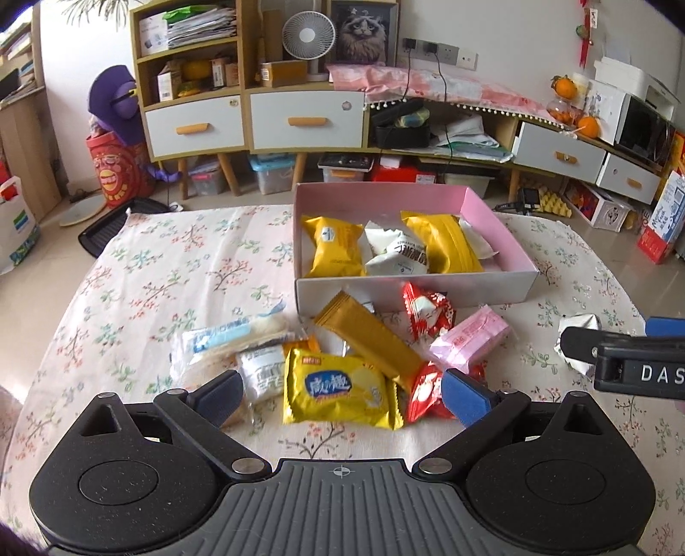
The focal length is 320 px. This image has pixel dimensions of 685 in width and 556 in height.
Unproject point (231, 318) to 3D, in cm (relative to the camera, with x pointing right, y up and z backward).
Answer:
(-10.5, -2.0, -28.8)

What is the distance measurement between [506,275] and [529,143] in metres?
0.93

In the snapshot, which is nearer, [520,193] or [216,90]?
[216,90]

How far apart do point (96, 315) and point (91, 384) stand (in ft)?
0.31

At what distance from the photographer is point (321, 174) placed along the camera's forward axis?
1085 millimetres

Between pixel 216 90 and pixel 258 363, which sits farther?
pixel 216 90

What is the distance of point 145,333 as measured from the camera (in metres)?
0.27

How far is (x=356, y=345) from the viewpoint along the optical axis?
23.4 centimetres

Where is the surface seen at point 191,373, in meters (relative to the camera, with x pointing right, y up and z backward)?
(-0.124, -0.063, -0.234)

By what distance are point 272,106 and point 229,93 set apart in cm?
14.6

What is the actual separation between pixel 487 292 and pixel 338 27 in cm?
109.2

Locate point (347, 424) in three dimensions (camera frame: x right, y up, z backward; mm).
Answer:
(3, -93, -220)

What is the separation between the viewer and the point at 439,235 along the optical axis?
0.31 m

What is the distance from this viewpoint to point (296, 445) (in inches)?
8.14

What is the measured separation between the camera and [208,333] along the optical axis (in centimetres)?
24.8

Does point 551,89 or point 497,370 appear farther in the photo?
point 551,89

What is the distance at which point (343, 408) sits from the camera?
203 millimetres

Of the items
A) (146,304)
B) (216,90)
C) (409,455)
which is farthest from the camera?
(216,90)

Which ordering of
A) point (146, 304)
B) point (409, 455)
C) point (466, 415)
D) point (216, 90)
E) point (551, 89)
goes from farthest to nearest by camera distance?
point (551, 89) > point (216, 90) > point (146, 304) > point (409, 455) > point (466, 415)

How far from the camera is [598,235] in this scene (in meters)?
1.06

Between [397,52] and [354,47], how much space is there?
6.15 inches

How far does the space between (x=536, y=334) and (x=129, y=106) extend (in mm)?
1258

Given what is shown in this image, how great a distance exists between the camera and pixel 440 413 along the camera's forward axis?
0.21 m
